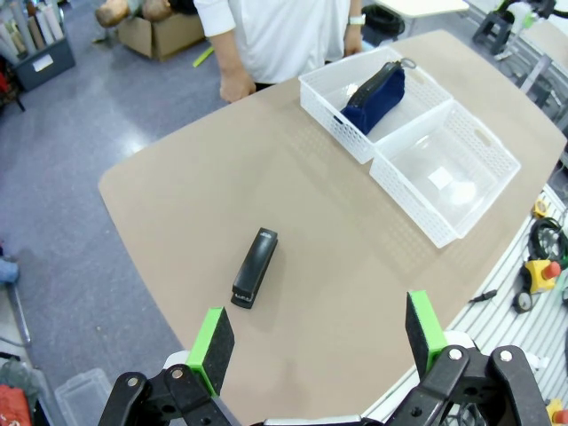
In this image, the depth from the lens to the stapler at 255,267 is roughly 44.4 cm.
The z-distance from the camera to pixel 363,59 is 66.5 cm.
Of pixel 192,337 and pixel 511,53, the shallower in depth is pixel 192,337.
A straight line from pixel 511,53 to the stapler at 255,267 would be 396.7 cm long.
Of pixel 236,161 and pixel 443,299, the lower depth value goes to pixel 443,299.
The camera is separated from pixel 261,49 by 75.2 cm.
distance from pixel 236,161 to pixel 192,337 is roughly 31.7 cm
